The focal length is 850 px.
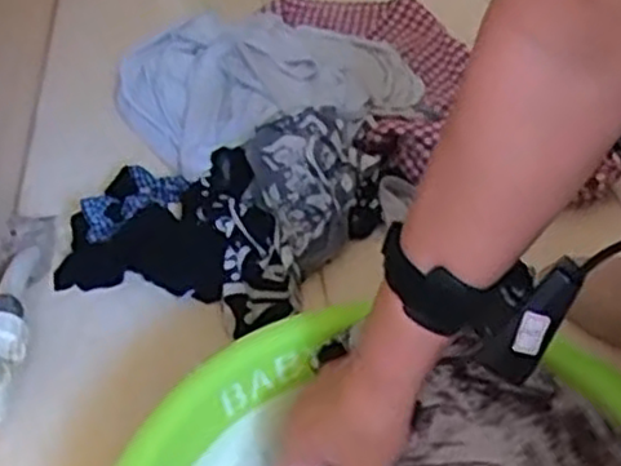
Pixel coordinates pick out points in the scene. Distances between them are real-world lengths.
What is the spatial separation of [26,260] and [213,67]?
33.0 cm

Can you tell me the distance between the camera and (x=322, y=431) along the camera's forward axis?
49.2cm

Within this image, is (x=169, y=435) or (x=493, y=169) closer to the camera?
(x=493, y=169)

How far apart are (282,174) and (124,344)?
0.704 feet

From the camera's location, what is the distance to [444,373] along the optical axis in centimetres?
50.1

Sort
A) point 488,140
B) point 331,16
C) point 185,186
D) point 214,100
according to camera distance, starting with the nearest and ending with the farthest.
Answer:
point 488,140, point 185,186, point 214,100, point 331,16

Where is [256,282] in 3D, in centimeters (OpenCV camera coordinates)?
(-4.7, 4.3, 74.1)

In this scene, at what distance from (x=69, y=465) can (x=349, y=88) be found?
0.467m

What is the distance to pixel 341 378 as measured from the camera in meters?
0.502

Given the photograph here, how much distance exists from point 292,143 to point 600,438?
429 millimetres

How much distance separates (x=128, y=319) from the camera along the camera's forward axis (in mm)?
751

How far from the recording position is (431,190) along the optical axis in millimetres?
418

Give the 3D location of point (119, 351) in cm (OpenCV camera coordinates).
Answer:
(-16.4, 10.2, 72.8)

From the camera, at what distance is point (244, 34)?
99.1cm

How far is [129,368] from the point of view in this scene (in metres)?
0.715

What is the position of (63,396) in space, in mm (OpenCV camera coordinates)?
(-202, 134, 693)

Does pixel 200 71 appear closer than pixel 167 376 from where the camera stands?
No

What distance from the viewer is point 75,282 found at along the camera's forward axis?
77.0cm

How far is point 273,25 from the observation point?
99.7 cm

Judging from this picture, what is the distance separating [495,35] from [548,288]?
0.470 ft

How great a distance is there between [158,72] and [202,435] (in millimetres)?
563

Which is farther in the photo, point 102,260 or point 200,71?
point 200,71

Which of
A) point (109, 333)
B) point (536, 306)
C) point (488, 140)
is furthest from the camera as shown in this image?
point (109, 333)
